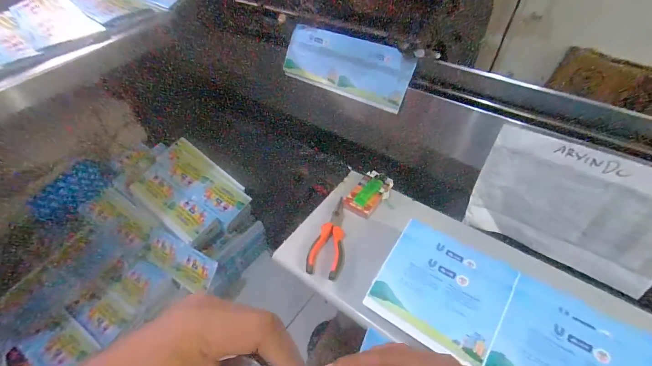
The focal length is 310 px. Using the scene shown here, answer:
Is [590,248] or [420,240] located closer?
[420,240]

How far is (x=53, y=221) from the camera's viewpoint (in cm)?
108.0

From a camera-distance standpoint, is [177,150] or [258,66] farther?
[177,150]

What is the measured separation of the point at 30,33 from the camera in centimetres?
56.8

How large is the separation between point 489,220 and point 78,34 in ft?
2.80

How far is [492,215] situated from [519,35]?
646mm

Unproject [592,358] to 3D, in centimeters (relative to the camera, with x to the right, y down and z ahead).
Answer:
(29.2, 19.3, 33.5)

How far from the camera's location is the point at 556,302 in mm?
375

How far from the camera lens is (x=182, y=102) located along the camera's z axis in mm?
1088

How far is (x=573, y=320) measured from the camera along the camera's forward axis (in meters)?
0.36

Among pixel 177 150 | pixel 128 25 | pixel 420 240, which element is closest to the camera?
pixel 420 240

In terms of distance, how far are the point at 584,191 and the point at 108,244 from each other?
133.9cm

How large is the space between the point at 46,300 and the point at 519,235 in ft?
4.41

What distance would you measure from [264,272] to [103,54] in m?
0.94

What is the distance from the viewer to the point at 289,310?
1106mm

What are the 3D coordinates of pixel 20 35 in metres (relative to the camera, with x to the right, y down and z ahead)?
(-0.561, -0.272, 0.564)

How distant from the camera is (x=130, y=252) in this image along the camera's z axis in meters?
1.05

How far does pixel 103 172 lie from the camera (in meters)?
1.18

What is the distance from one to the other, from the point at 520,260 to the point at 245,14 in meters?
0.86

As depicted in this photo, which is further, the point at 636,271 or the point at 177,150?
the point at 177,150

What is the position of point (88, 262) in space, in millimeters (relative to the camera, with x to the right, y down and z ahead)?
(-805, 271, 1039)

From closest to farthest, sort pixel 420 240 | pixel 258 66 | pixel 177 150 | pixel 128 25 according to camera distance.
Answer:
pixel 420 240
pixel 128 25
pixel 258 66
pixel 177 150

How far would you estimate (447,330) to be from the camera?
381 mm
